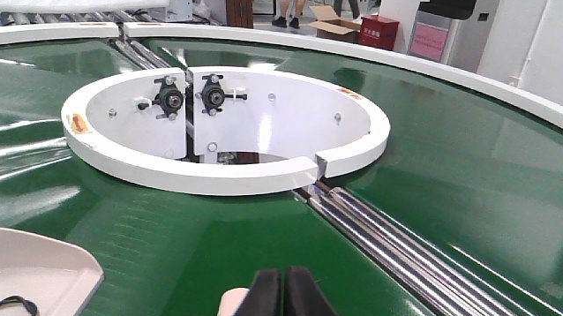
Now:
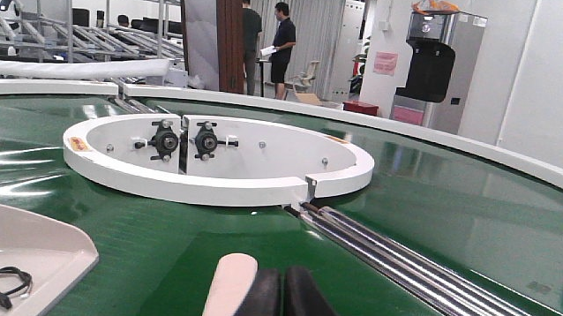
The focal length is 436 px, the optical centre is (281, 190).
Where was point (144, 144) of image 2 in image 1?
[148, 104]
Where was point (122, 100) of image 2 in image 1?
[123, 42]
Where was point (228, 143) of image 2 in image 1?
[235, 96]
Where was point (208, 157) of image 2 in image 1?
[216, 112]
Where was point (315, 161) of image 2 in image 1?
[328, 117]
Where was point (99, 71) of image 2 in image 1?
[98, 4]
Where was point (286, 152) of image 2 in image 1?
[297, 105]
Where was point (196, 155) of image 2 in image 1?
[203, 110]
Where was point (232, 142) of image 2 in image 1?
[240, 95]
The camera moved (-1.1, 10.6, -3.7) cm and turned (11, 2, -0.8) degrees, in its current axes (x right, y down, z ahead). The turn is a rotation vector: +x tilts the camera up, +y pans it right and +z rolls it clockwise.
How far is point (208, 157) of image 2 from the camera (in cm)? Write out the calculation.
Match in image 1: (216, 112)
Lens distortion: small
Corrected for the turn = (216, 112) rotated by (-11, -2, 0.8) degrees = (202, 195)
Shift in y = 195 - 157 = 38 px
Pixels from centre = 195 - 190 = 5 px
Depth = (focal length * move down - pixels from centre * move ahead) / shift = (436 * 10.6 - 5 * (-3.7)) / 38 = (4621.6 - (-18.5)) / 38 = 4640.1 / 38 = 122.1 cm
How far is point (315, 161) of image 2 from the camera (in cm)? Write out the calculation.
Match in image 1: (328, 117)
Lens distortion: small
Corrected for the turn = (328, 117) rotated by (-11, -2, 0.8) degrees = (313, 202)
Shift in y = 202 - 161 = 41 px
Pixels from centre = 202 - 190 = 12 px
Depth = (focal length * move down - pixels from centre * move ahead) / shift = (436 * 10.6 - 12 * (-3.7)) / 41 = (4621.6 - (-44.4)) / 41 = 4666 / 41 = 113.8 cm
